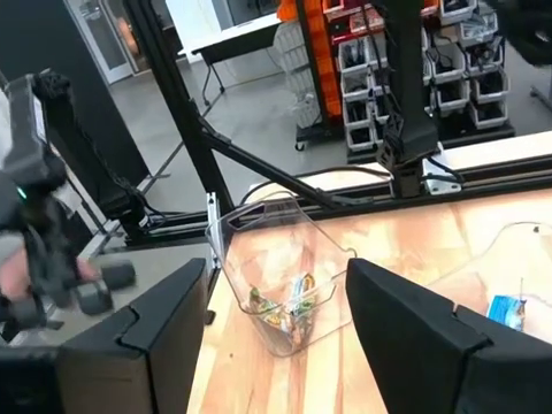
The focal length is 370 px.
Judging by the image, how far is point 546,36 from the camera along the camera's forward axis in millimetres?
314

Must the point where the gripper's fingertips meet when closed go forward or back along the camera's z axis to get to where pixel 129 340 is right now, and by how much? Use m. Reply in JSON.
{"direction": "back", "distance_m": 0.053}

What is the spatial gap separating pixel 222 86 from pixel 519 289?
178.55 inches

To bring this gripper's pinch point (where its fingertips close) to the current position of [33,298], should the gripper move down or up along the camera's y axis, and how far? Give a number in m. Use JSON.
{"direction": "down", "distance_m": 0.077}

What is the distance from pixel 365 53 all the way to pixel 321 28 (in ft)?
1.231

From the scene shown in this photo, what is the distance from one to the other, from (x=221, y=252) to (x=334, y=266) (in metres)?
0.216

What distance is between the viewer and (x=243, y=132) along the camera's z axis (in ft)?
11.124

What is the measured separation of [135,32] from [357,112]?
6.158 ft

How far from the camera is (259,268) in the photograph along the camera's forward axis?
26.63 inches

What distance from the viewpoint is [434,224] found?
2.135 ft

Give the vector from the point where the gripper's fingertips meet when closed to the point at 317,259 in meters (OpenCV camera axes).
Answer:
(0.071, 0.072, 0.545)

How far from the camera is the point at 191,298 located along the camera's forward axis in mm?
80

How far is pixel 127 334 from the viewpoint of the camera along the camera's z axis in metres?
0.059

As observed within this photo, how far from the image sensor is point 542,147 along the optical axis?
725 mm

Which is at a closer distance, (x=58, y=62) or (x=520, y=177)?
(x=520, y=177)

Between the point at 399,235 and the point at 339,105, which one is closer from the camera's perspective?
the point at 399,235

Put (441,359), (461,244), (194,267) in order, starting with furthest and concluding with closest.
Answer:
(461,244) > (194,267) > (441,359)

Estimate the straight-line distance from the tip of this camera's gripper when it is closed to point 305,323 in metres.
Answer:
0.458

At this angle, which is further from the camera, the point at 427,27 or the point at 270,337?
the point at 427,27

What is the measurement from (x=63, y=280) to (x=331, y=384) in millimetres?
339

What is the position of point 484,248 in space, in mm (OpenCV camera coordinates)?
(309, 63, 581)

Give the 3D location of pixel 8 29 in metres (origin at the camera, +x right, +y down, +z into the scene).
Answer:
(-1.653, -1.101, 2.133)

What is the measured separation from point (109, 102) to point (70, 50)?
18.00 inches

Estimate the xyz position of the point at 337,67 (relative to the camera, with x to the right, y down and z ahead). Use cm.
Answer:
(38.7, -89.3, 241.6)

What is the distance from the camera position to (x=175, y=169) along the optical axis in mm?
3235

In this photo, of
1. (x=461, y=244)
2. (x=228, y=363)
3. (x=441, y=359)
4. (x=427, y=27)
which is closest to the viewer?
(x=441, y=359)

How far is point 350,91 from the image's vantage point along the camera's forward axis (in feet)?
7.176
